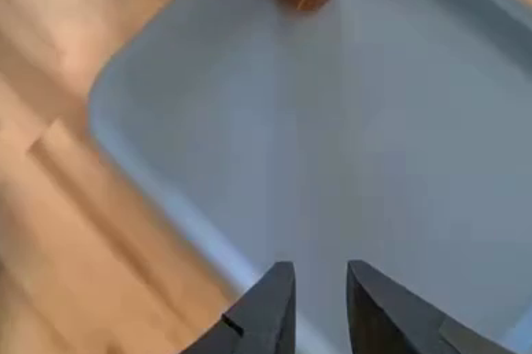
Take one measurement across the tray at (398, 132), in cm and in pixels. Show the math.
Physical span ≈ 35.0 cm
Opposite edges: (241, 287), (525, 7)
Apparent span = √((525 − 241)² + (287 − 7)²) = 399 px
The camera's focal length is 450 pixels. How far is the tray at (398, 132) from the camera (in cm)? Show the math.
Distance = focal length × physical span / apparent span = 450 × 35.0 / 399 = 39.5 cm
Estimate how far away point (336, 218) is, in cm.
40.1
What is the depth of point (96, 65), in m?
0.458
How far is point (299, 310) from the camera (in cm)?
39.2
